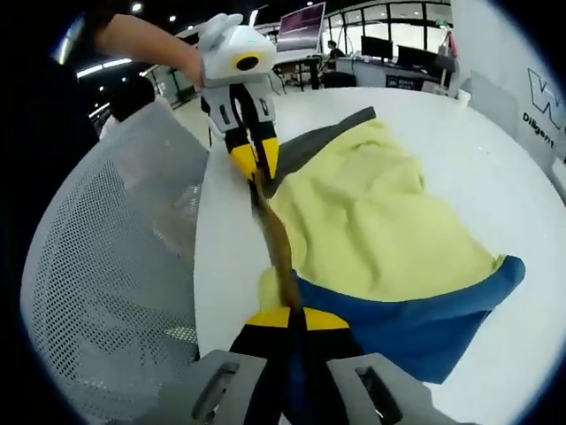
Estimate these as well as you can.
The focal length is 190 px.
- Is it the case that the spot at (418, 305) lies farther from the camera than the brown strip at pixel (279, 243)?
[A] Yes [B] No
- B
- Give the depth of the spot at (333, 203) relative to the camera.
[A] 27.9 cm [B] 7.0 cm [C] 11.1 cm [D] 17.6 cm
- D
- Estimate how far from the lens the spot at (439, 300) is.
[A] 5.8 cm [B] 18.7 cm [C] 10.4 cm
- C
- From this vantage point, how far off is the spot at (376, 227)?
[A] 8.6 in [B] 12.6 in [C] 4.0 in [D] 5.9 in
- D
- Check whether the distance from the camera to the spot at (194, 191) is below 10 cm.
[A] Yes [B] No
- B
